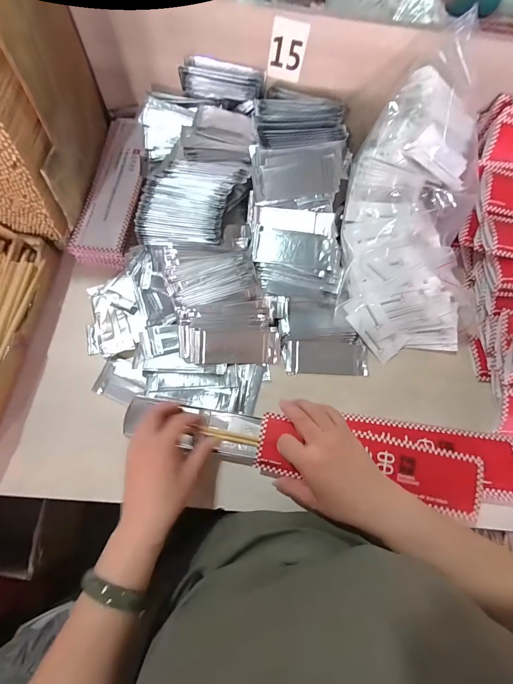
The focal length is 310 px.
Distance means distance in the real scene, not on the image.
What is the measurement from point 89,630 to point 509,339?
1.969 ft

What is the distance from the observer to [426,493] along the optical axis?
381 millimetres

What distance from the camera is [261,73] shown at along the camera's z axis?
477 millimetres

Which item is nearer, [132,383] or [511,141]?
[132,383]

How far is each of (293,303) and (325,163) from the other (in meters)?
0.20

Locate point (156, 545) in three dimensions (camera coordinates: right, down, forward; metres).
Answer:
(-0.101, 0.204, 0.313)

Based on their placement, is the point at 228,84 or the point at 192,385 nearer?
the point at 192,385

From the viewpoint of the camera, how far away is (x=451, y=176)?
0.43m

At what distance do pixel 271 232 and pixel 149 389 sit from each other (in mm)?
291

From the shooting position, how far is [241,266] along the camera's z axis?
0.44m

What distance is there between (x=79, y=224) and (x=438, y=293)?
557mm

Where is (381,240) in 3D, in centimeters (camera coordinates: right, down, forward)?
(18.0, -14.7, 44.9)

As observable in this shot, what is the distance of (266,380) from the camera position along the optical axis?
45.5 centimetres

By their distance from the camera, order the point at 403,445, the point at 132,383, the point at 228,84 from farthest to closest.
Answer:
the point at 228,84, the point at 132,383, the point at 403,445

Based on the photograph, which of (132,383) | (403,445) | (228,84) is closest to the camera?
(403,445)

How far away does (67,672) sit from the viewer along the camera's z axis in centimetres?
25.8

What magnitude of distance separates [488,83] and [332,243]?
30.6cm

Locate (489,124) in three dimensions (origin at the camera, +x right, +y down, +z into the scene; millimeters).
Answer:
(361, -338, 484)

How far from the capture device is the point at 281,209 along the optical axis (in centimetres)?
47.1

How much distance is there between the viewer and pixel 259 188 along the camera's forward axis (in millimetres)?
461

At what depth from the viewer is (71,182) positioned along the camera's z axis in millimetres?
449

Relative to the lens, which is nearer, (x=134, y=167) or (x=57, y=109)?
(x=57, y=109)

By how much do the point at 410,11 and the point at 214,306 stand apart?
1.625ft
